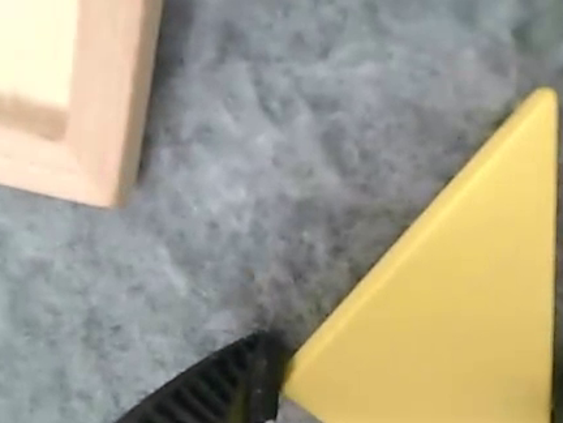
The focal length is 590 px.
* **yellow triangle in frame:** Yes
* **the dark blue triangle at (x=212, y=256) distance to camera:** Not in frame
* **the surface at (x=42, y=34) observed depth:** 10.0 cm
